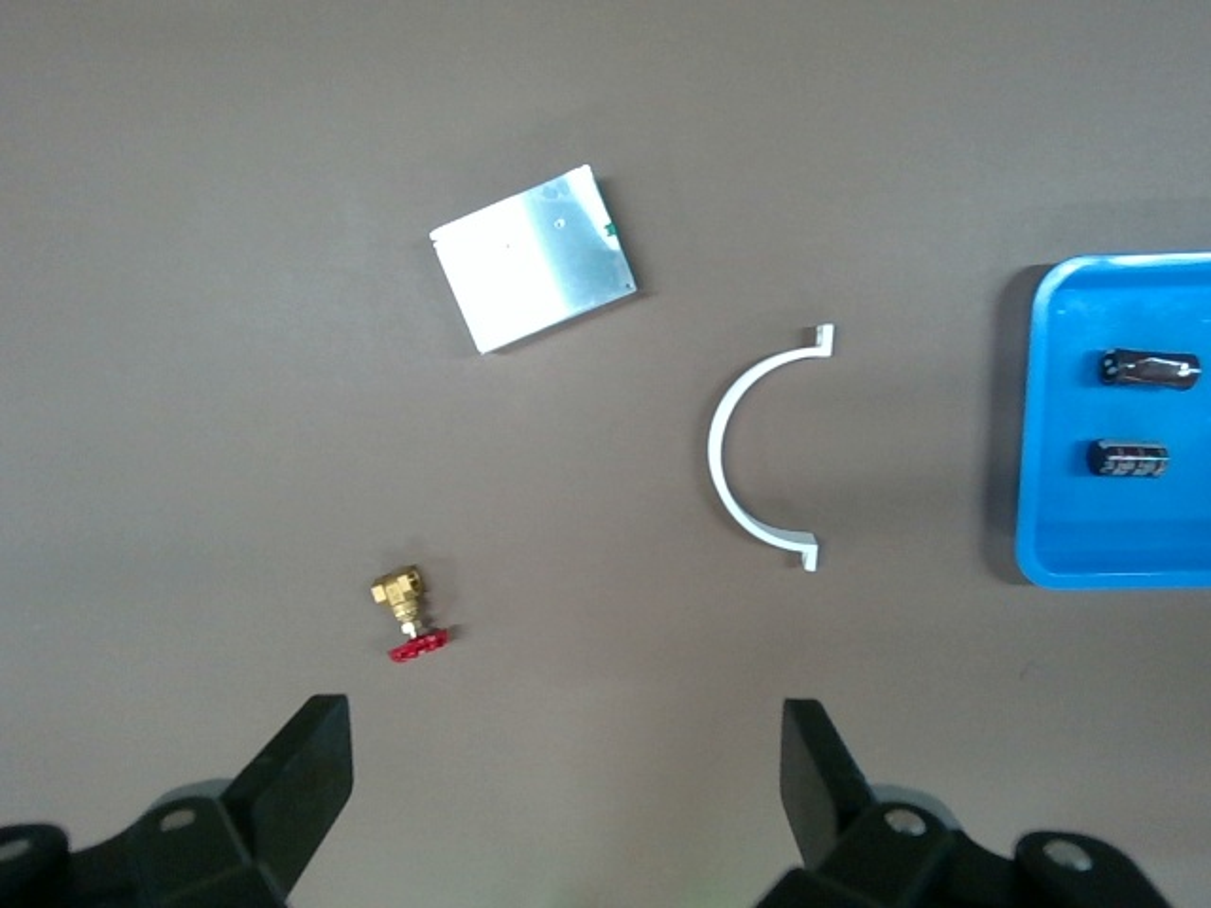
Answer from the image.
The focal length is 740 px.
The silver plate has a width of 5 inches.
